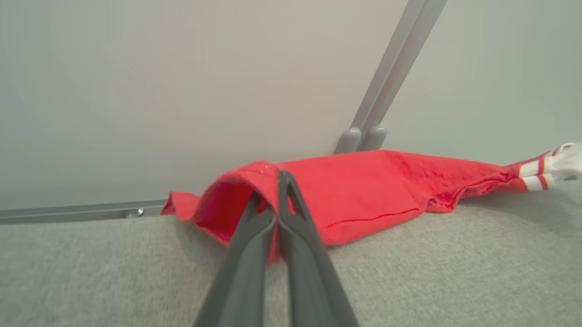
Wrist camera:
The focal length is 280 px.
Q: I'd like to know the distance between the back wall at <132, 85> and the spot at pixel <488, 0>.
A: 51.9 centimetres
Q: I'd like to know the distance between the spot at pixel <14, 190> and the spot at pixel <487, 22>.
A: 77.7 centimetres
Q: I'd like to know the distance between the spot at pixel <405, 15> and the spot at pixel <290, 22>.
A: 16.6 centimetres
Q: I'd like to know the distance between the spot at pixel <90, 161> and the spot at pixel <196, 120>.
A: 17.2 centimetres
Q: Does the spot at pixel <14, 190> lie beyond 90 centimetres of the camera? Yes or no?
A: No
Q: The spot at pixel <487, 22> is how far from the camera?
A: 43.8 centimetres
